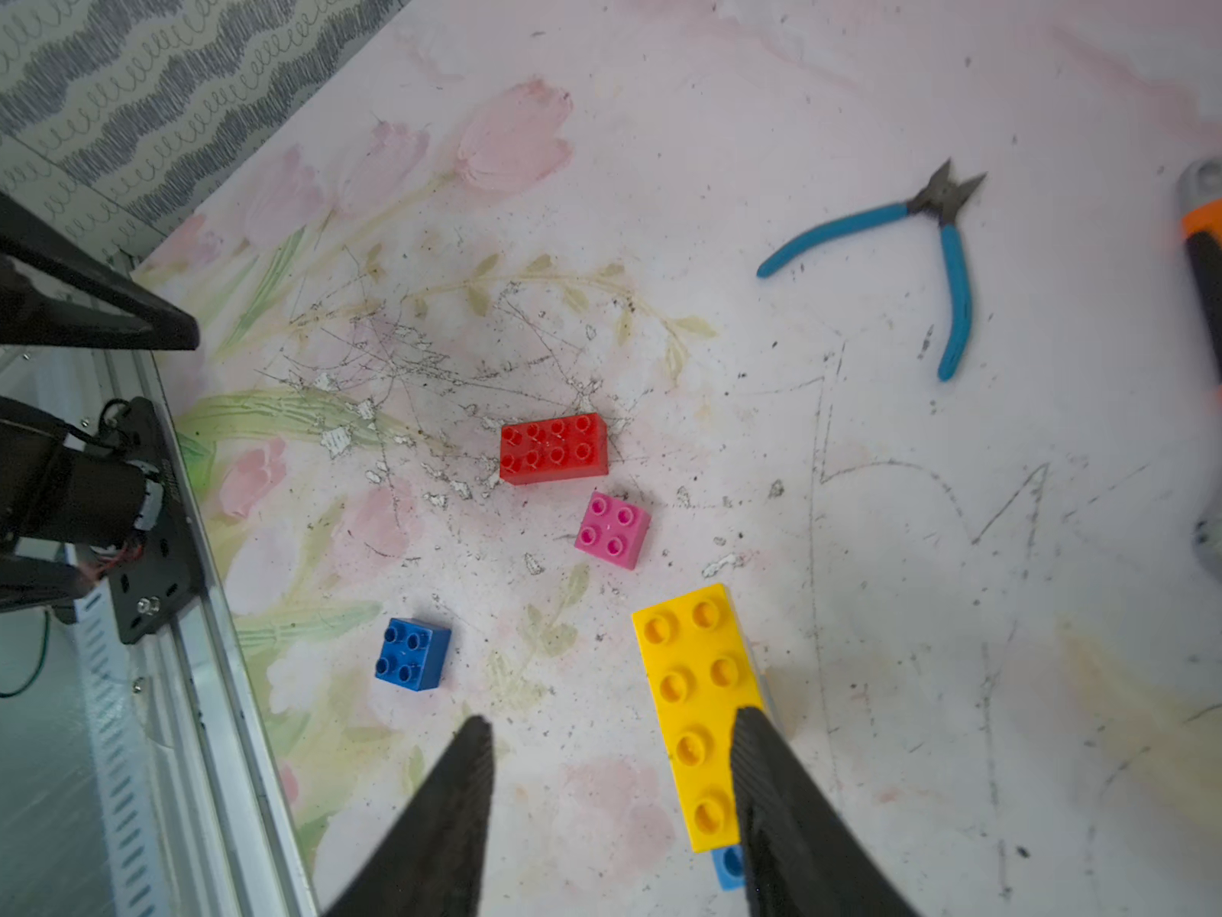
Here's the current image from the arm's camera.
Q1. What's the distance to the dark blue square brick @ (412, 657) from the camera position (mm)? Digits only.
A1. 294

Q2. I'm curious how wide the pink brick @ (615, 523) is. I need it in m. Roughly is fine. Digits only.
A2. 0.03

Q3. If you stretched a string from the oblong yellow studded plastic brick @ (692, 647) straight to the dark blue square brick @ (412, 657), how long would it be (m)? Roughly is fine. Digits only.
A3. 0.20

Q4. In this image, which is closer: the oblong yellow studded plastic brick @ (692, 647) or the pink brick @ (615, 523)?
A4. oblong yellow studded plastic brick

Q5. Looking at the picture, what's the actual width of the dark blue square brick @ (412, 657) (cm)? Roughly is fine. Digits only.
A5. 4

